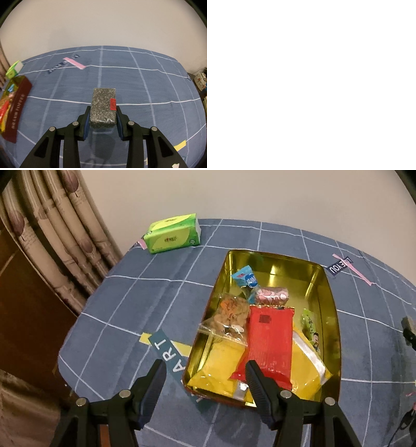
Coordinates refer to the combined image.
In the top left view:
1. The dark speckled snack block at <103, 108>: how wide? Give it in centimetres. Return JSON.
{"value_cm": 3}
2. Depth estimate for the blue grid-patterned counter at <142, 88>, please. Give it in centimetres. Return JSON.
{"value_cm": 19}
